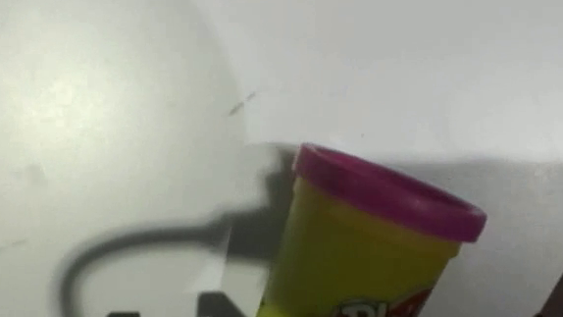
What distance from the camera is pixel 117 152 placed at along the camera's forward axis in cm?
21.4

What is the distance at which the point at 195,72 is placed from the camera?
0.216 m

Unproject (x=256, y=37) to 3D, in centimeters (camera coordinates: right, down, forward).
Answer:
(-0.8, -3.5, 21.7)

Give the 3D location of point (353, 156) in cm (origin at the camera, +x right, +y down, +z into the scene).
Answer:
(2.1, 0.0, 21.9)

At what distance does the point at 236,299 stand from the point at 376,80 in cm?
7.7

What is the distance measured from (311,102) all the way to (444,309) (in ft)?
0.243

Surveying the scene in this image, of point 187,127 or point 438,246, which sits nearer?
point 438,246

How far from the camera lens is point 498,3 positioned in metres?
0.221

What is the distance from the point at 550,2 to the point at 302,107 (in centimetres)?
7.6

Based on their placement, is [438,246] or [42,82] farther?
[42,82]

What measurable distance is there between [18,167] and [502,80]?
5.73 inches

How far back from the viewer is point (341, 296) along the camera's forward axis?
0.576 feet

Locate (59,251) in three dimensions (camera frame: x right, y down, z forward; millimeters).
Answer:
(-68, 28, 213)

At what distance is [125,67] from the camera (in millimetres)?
215

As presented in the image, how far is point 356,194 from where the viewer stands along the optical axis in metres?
0.171

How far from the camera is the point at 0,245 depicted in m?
0.212

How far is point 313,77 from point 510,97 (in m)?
0.057

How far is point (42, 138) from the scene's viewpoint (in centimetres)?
21.3

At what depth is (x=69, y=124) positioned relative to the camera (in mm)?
213
